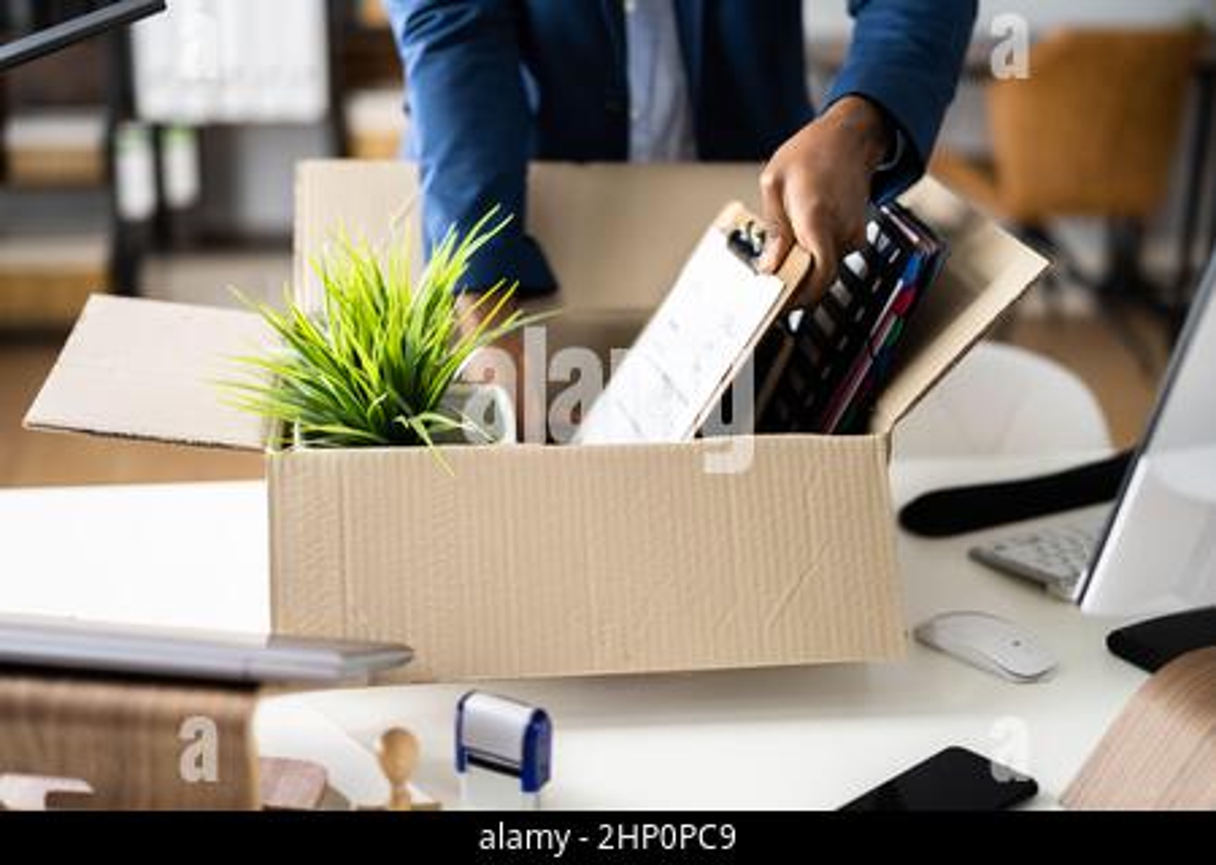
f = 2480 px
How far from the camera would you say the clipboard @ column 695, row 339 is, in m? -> approx. 1.747 m
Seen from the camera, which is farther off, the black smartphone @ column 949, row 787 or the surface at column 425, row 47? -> the surface at column 425, row 47
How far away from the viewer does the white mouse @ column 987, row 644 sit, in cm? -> approx. 168.6 cm
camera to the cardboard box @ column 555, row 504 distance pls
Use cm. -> approx. 156.6 cm
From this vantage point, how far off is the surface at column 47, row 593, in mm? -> approx. 1754 mm
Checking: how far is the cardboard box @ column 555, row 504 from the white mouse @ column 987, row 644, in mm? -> approx. 330 mm
